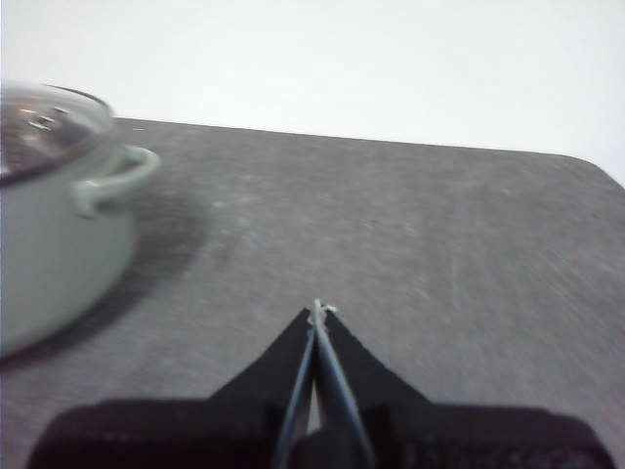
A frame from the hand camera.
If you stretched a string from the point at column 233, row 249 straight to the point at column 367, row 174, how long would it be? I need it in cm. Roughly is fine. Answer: It's about 26 cm.
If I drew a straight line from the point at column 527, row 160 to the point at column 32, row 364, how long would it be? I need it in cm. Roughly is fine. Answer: Around 72 cm, point to point.
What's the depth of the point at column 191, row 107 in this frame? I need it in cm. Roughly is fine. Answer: I'd say 76 cm.
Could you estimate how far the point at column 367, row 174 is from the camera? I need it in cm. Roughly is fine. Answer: Somewhere near 64 cm.
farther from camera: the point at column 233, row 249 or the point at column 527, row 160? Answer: Farther: the point at column 527, row 160
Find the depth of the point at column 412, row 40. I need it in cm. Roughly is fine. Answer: 67 cm from the camera.
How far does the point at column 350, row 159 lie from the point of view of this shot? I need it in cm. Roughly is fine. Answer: The camera is 68 cm from the point at column 350, row 159.
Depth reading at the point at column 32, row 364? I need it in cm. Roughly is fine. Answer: 31 cm or so.
